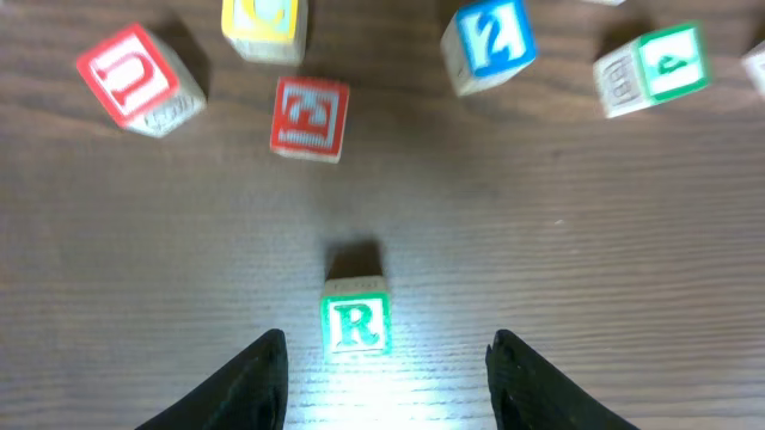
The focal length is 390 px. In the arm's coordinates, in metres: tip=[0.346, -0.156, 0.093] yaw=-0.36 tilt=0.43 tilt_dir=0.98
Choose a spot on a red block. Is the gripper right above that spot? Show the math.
Red block: pixel (312, 99)
Going straight down, the gripper lands at: (365, 287)
Gap right in the picture ≈ -0.023 m
Gap up in the picture ≈ 0.078 m
Picture right, in the arm's axes = (cos(yaw), sin(yaw)) = (cos(-0.36), sin(-0.36)) = (0.936, -0.352)
Picture up, in the arm's axes = (-sin(yaw), cos(yaw)) = (0.352, 0.936)
Move = gap right * picture right + gap up * picture up = -0.023 * (0.936, -0.352) + 0.078 * (0.352, 0.936) = (0.006, 0.081) m
New position = tip + move = (0.346, -0.156) + (0.006, 0.081) = (0.352, -0.075) m
Distance to move = sqrt(0.006^2 + 0.081^2) = 0.081 m
Lined up (within 0.02 m)? 0.081 >= 0.02, so no
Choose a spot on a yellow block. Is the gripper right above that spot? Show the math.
Yellow block: pixel (245, 25)
Going straight down, the gripper lands at: (365, 287)
Gap right in the picture ≈ -0.049 m
Gap up in the picture ≈ 0.108 m
Picture right, in the arm's axes = (cos(yaw), sin(yaw)) = (cos(-0.36), sin(-0.36)) = (0.936, -0.352)
Picture up, in the arm's axes = (-sin(yaw), cos(yaw)) = (0.352, 0.936)
Move = gap right * picture right + gap up * picture up = -0.049 * (0.936, -0.352) + 0.108 * (0.352, 0.936) = (-0.008, 0.118) m
New position = tip + move = (0.346, -0.156) + (-0.008, 0.118) = (0.338, -0.038) m
Distance to move = sqrt((-0.008)^2 + 0.118^2) = 0.118 m
Lined up (within 0.02 m)? 0.118 >= 0.02, so no
